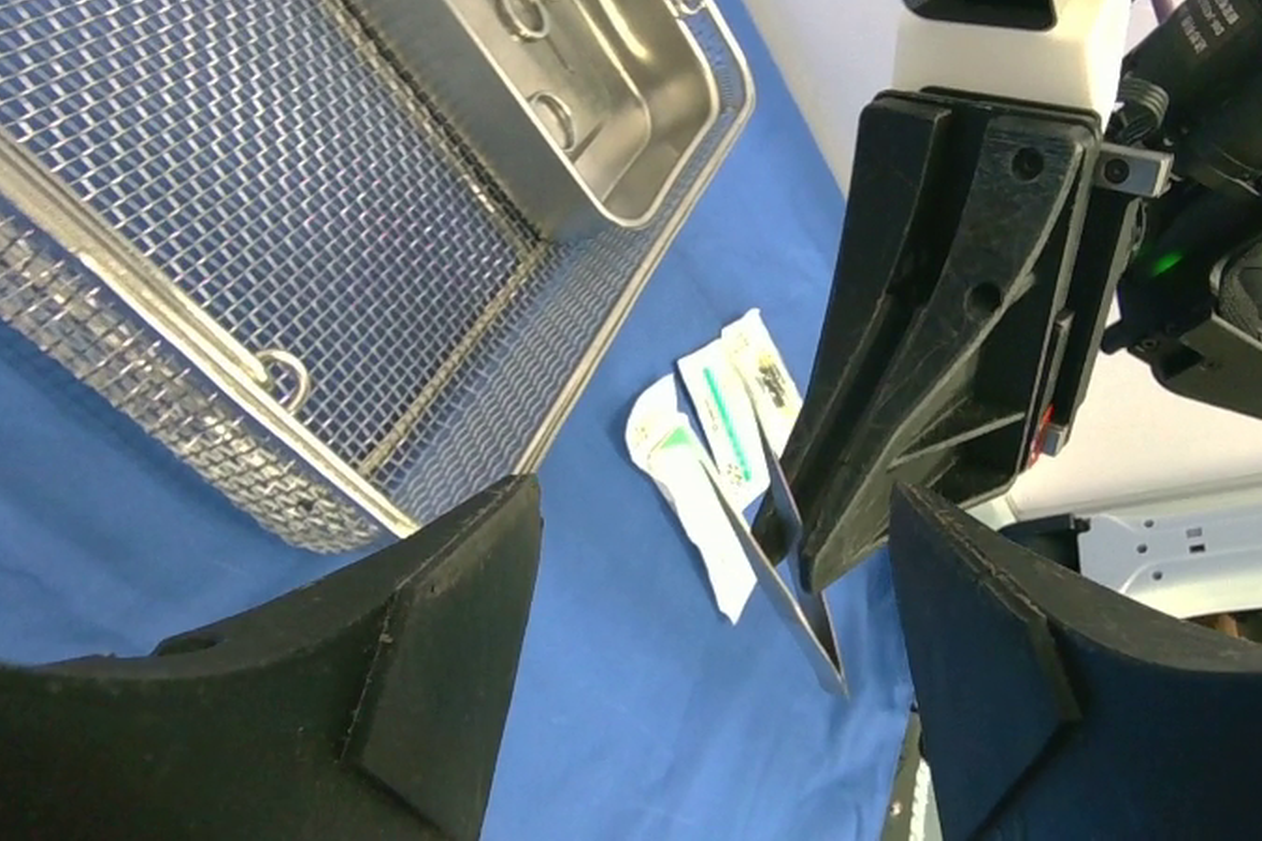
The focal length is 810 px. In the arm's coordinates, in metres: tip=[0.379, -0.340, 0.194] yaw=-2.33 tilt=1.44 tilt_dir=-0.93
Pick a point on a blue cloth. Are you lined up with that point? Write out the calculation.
Blue cloth: pixel (677, 733)
Where the gripper would land if lowered vertically: (266, 616)
Offset right in the image ≈ 0.198 m
Offset up in the image ≈ -0.017 m
Image right, in the arm's axes = (cos(yaw), sin(yaw)) = (cos(-2.33), sin(-2.33)) = (-0.688, -0.725)
Image up, in the arm's axes = (-sin(yaw), cos(yaw)) = (0.725, -0.688)
Move = offset right · image right + offset up · image up = 0.198 · (-0.688, -0.725) + (-0.017) · (0.725, -0.688) = (-0.149, -0.132) m
New position = tip + move = (0.379, -0.340) + (-0.149, -0.132) = (0.230, -0.472) m
Distance to move = √((-0.149)² + (-0.132)²) = 0.199 m
Lined up (within 0.02 m)? 0.199 ≥ 0.02, so no
